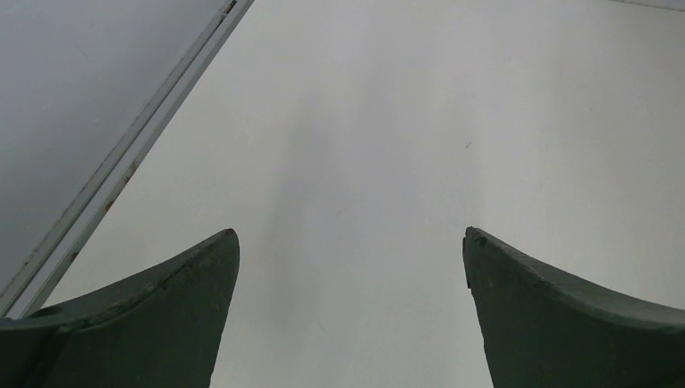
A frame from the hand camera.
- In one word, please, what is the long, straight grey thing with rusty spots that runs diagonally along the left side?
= Rail
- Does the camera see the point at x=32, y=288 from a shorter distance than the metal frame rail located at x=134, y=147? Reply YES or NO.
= YES
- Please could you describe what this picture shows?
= Two dark gripper fingers reach in from the bottom corners over a mostly bare, pale surface, with a grey metal rail running diagonally at the upper left.
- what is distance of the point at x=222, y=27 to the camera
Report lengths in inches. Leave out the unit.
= 16.0
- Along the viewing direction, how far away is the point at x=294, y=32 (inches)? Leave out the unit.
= 15.0
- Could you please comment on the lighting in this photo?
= The lighting is dim and soft, with faint shadows.
